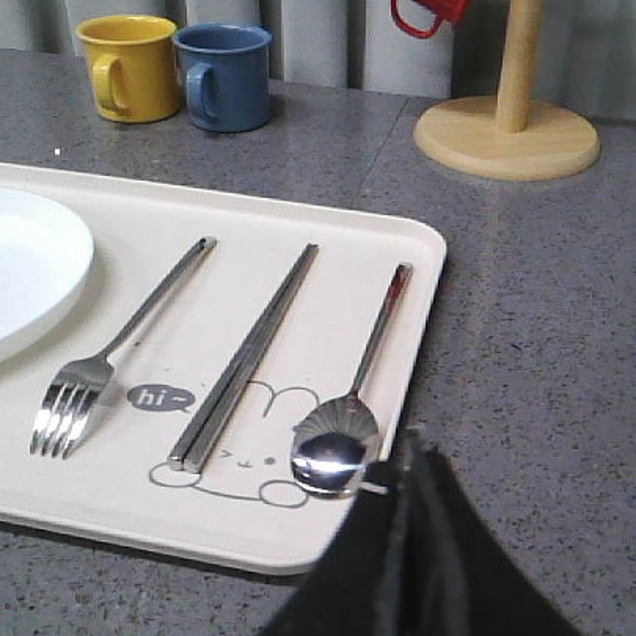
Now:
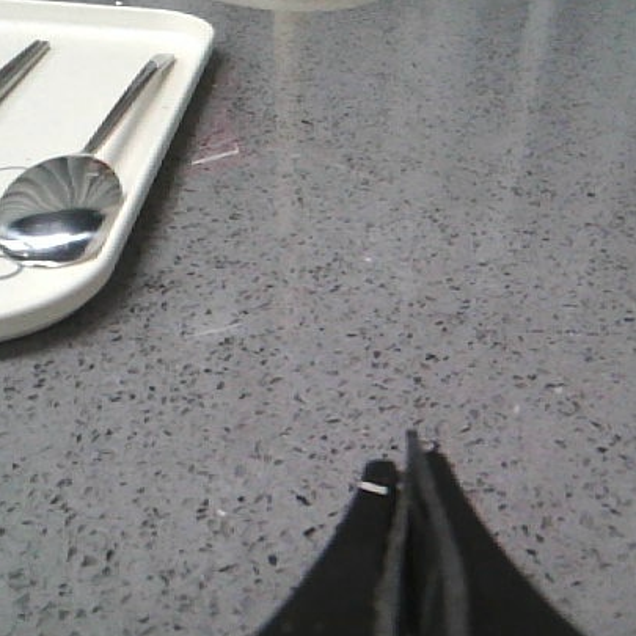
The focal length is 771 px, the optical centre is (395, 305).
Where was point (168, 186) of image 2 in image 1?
[408, 414]
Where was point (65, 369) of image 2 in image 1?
hidden
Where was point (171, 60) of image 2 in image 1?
[411, 271]
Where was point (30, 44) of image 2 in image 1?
[305, 249]
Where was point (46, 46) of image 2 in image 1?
[316, 250]
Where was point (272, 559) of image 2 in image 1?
out of view
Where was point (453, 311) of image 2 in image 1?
[627, 584]
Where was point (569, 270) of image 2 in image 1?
out of view
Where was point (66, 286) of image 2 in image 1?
hidden
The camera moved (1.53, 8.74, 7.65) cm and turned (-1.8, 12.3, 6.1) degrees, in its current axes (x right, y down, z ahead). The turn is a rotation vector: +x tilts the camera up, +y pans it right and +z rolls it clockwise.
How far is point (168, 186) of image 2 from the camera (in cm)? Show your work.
Match in image 1: (408, 414)
Lens distortion: small
Corrected for the turn = (408, 414) rotated by (1.8, -12.3, -6.1) degrees = (252, 398)
Shift in y = 398 − 186 = 212 px
Pixels from centre = 398 − 305 = 93 px
Depth = (focal length × move down − pixels from centre × move ahead) / shift = (771 × 8.74 − 93 × 7.65) / 212 = (6738.54 − 711.45) / 212 = 6027.09 / 212 = 28.4 cm
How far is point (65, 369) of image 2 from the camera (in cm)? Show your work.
Match in image 1: hidden, so can't triangulate
Estimated depth ≈ 19.9 cm
